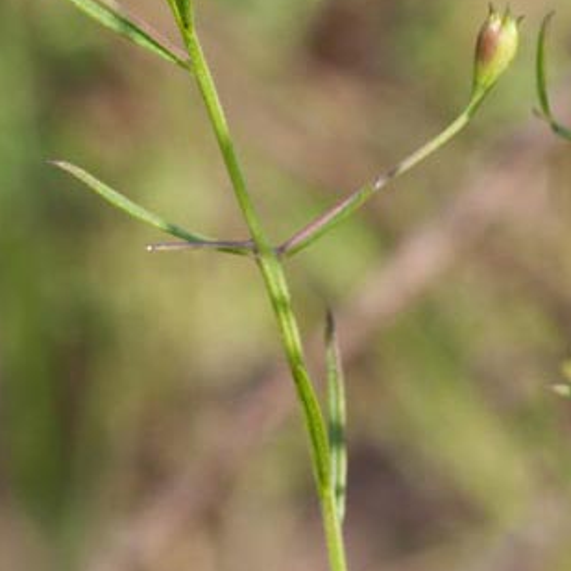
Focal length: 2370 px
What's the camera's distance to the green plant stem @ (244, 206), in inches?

7.6in

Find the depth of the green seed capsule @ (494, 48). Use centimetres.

19.7cm

